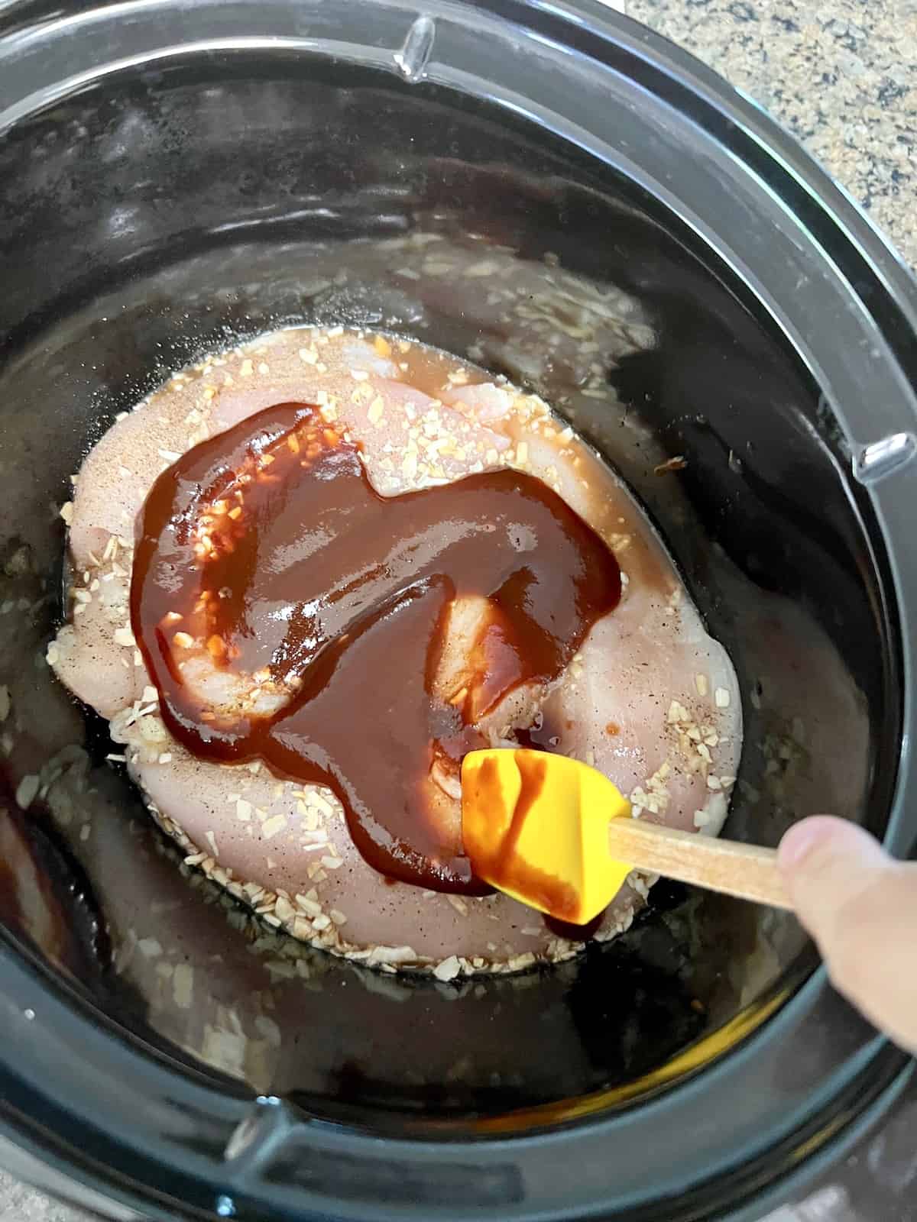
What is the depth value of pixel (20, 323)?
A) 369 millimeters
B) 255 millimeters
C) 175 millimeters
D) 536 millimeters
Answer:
A) 369 millimeters
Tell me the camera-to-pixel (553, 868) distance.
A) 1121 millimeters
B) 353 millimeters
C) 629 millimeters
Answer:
B) 353 millimeters
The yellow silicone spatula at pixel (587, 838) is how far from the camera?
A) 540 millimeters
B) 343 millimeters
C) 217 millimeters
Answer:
B) 343 millimeters
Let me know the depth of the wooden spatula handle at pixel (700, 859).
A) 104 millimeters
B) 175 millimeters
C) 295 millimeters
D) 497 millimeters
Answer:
C) 295 millimeters
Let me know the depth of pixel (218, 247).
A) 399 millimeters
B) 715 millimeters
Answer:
A) 399 millimeters
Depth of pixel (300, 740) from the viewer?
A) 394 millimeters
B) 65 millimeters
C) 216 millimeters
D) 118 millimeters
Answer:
A) 394 millimeters
